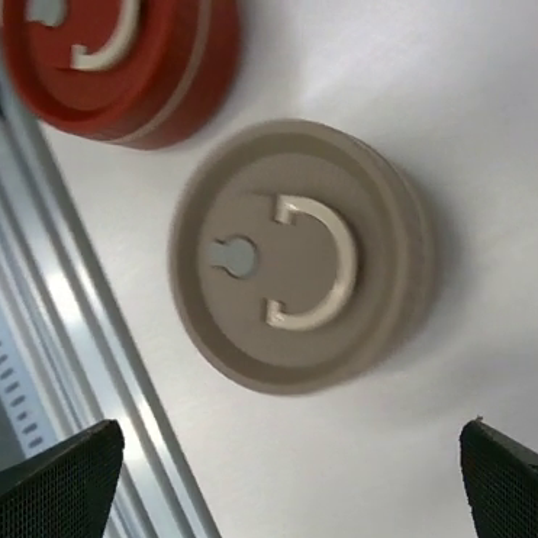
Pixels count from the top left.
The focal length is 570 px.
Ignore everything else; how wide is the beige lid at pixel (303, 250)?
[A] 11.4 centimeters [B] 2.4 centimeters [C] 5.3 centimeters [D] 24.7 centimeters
[A] 11.4 centimeters
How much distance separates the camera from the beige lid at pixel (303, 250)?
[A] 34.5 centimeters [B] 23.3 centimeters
[B] 23.3 centimeters
